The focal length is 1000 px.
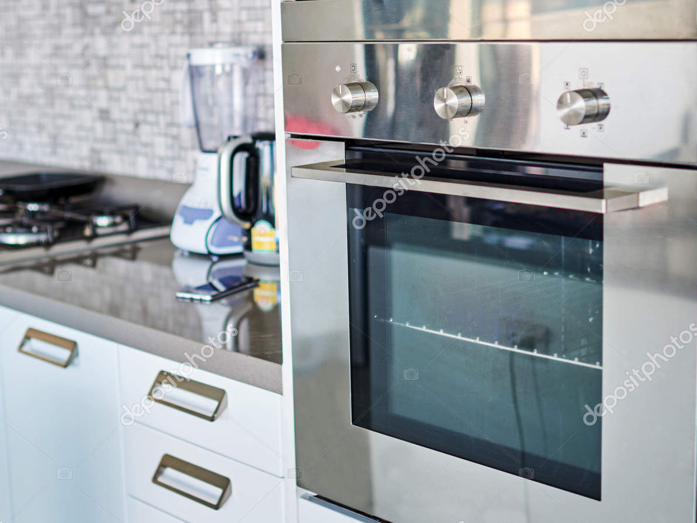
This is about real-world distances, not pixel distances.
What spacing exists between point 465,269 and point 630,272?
22cm

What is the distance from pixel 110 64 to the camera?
8.53 feet

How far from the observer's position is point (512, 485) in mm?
1139

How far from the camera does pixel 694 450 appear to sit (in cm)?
96

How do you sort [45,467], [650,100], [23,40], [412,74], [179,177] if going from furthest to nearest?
[23,40] > [179,177] > [45,467] > [412,74] > [650,100]

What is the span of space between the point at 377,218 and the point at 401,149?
0.09 metres

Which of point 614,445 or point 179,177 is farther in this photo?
point 179,177

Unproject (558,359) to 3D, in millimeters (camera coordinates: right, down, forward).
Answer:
(227, 106, 1074)

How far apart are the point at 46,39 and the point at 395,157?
6.26ft

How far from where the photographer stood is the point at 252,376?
4.76 feet

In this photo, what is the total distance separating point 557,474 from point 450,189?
0.34m

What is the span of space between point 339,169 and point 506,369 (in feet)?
1.03

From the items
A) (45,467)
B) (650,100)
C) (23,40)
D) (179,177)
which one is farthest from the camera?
(23,40)

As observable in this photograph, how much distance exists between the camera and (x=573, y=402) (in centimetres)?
107

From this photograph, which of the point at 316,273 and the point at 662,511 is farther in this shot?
the point at 316,273

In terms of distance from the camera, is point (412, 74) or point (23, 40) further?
point (23, 40)

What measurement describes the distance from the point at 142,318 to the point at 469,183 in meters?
0.77

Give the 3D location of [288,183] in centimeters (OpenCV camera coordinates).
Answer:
(-8, -10, 132)

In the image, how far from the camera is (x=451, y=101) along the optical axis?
3.52 ft

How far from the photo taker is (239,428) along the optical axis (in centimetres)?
149

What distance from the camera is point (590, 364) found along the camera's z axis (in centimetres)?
104

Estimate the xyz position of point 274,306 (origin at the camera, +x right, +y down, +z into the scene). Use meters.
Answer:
(-0.13, 0.08, 1.70)

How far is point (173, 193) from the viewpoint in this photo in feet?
8.06
